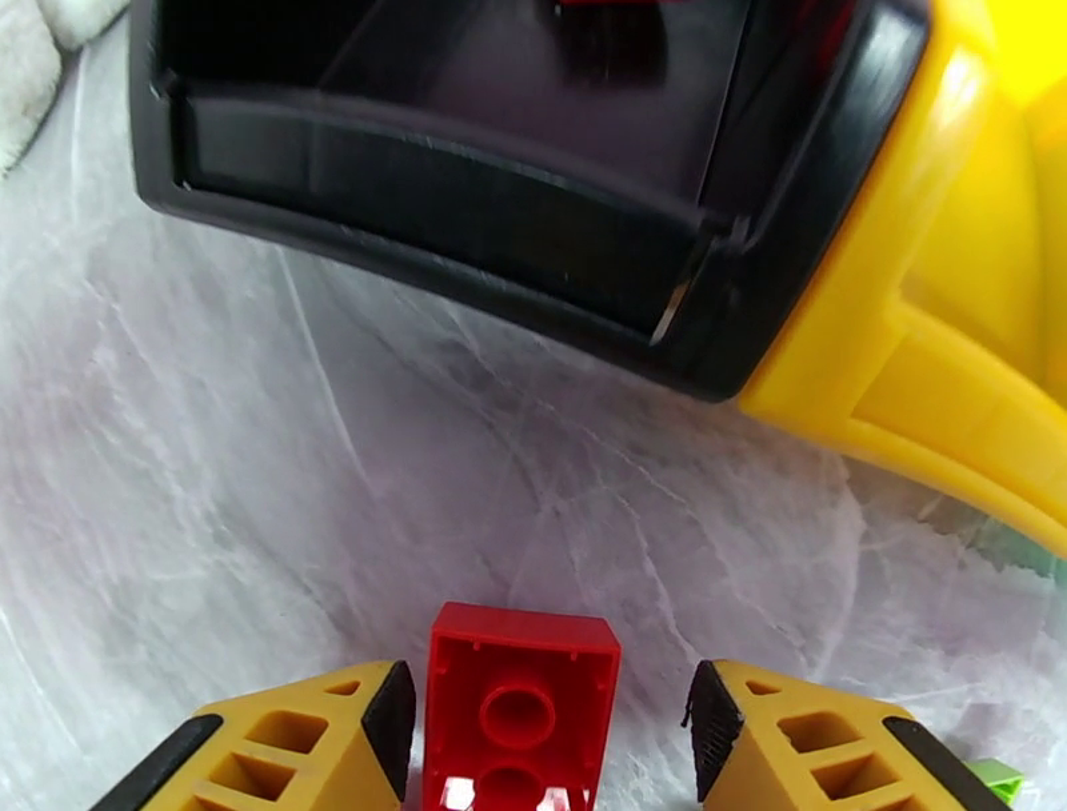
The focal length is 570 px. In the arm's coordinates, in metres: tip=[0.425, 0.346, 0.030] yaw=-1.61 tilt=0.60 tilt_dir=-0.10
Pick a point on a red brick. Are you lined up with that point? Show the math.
Red brick: at (522, 699)
Where the gripper would land if lowered vertically: (562, 687)
Offset right in the image ≈ -0.008 m
Offset up in the image ≈ -0.002 m
Image right, in the arm's axes = (cos(yaw), sin(yaw)) = (cos(-1.61), sin(-1.61)) = (-0.039, -0.999)
Image up, in the arm's axes = (-sin(yaw), cos(yaw)) = (0.999, -0.039)
Move = offset right × image right + offset up × image up = -0.008 × (-0.039, -0.999) + (-0.002) × (0.999, -0.039) = (-0.002, 0.008) m
Goal = tip + move = (0.425, 0.346) + (-0.002, 0.008) = (0.423, 0.354) m
Distance to move = √((-0.002)² + 0.008²) = 0.008 m
Lined up (within 0.02 m)? 0.008 < 0.02, so yes
